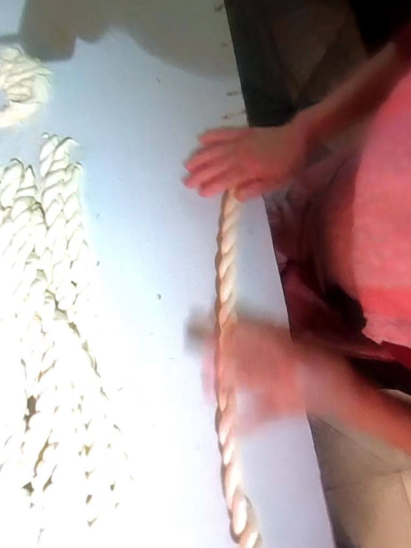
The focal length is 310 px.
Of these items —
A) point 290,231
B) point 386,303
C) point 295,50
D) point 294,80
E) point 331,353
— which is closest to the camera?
point 386,303

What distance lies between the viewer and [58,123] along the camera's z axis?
433 mm

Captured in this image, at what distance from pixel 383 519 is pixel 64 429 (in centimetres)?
102.7

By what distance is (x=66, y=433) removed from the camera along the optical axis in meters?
0.380

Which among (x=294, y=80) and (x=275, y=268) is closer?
(x=275, y=268)

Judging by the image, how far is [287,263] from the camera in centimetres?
52.2

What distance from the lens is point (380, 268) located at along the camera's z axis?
0.864 feet

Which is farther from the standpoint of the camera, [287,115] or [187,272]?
[287,115]

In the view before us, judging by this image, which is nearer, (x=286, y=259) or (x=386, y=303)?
(x=386, y=303)

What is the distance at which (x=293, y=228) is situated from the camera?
49.7 cm

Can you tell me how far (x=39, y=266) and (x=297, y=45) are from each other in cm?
105.0

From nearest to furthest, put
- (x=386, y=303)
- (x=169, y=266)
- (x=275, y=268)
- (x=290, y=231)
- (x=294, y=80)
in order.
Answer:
1. (x=386, y=303)
2. (x=275, y=268)
3. (x=169, y=266)
4. (x=290, y=231)
5. (x=294, y=80)

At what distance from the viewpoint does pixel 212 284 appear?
40.2cm

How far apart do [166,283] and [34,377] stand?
175 mm

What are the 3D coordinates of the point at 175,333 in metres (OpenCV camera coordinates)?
(-0.032, 0.069, 0.402)

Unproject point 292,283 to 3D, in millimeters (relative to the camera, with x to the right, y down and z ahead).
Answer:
(151, 12, 513)

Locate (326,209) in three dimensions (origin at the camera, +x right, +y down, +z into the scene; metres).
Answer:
(0.179, -0.096, 0.425)

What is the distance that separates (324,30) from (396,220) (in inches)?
42.41

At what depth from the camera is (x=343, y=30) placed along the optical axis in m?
0.940

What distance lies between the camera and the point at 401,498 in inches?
37.05

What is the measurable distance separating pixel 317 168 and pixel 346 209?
10.1cm

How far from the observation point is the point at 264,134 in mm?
357

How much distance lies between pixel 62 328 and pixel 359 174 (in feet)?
1.208
